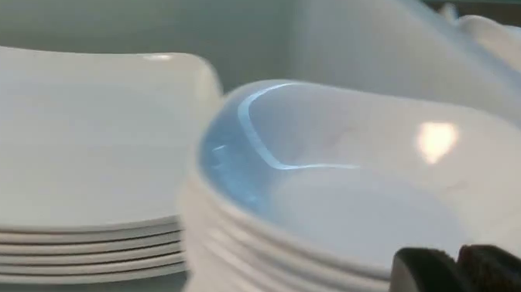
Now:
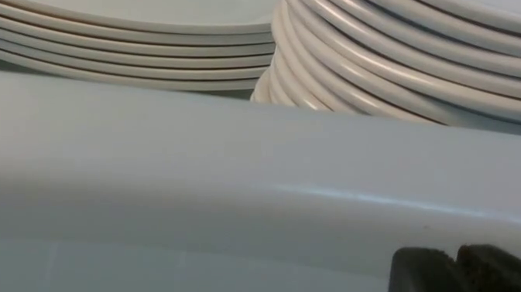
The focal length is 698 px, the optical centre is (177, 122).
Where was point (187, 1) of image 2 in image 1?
[113, 187]
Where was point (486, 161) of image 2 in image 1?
out of view
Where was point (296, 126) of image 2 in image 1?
out of view
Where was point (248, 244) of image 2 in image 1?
out of view
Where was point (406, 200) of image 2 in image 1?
out of view
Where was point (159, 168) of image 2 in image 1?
out of view
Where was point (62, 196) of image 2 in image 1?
out of view
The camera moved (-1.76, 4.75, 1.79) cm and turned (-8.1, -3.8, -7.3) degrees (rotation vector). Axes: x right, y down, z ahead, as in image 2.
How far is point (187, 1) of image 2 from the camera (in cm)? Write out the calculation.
Same point in image 1: (113, 187)
Lens distortion: small
Without the rotation = (113, 187) rotated by (8.1, 3.8, 7.3) degrees = (158, 83)
Shift in y = 83 - 1 = 82 px
Pixels from centre = 83 - 122 = -39 px
Depth = (focal length * move down - pixels from centre * move ahead) / shift = (698 * 4.75 - (-39) * 1.79) / 82 = (3315.5 - (-69.81)) / 82 = 3385.31 / 82 = 41.3 cm
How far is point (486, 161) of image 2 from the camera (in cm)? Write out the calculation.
Same point in image 1: out of view, so can't triangulate
Depth by eye: about 13.7 cm
